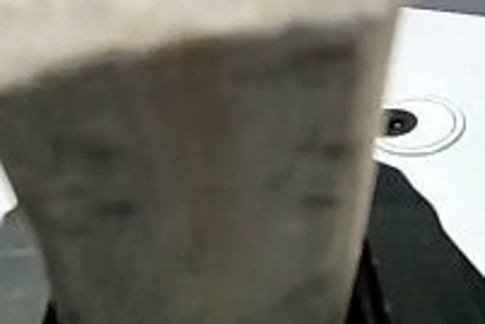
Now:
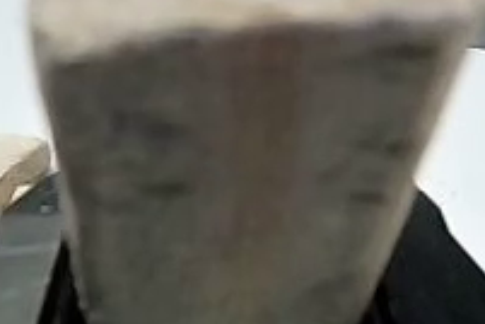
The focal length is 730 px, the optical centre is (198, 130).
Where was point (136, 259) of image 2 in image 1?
on the gripper
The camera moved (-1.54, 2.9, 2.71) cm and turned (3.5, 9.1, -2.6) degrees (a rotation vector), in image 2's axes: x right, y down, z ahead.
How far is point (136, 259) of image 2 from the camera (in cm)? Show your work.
Match in image 1: it moves with the camera, so can't triangulate
Depth by eye ≈ 5.7 cm
